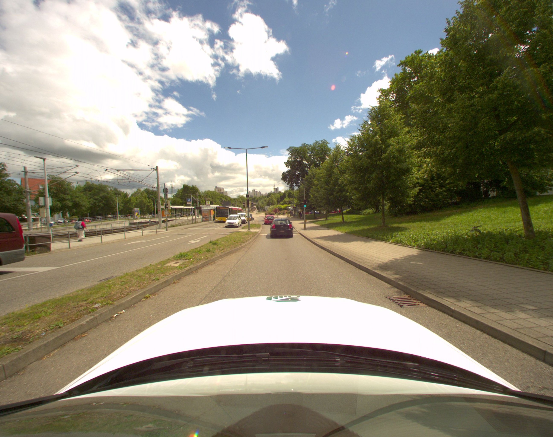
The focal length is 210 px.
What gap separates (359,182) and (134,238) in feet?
56.0

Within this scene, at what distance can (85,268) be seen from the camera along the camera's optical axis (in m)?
6.90

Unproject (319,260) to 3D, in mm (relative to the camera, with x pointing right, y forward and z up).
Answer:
(1408, 7382, -1519)

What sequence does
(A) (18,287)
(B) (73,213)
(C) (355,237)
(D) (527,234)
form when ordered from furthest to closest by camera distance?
(B) (73,213) → (C) (355,237) → (D) (527,234) → (A) (18,287)

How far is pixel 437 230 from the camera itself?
9921 mm

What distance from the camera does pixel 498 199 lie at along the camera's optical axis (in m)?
15.6

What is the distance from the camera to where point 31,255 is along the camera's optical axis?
6562 mm

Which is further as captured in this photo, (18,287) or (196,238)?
(196,238)

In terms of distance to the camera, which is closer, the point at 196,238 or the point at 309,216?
the point at 196,238

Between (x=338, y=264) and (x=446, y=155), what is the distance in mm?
5870

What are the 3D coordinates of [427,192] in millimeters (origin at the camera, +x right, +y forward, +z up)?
(12510, 17627, 2061)

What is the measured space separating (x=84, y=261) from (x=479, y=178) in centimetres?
1547

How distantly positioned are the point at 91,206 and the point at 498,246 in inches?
2069

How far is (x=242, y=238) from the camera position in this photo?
13305 mm

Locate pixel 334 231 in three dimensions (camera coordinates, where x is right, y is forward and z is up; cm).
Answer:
(457, 1761, -119)

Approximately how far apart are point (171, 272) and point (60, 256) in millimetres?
7794

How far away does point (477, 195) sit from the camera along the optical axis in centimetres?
1858

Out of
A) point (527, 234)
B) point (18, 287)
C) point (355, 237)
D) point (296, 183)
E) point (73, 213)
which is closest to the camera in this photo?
point (18, 287)

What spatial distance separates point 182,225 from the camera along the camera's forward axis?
96.1ft

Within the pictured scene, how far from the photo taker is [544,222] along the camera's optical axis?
872 centimetres

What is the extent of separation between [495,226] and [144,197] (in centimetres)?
6340

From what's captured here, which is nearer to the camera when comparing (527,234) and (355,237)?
(527,234)

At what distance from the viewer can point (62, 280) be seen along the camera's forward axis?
5516 millimetres
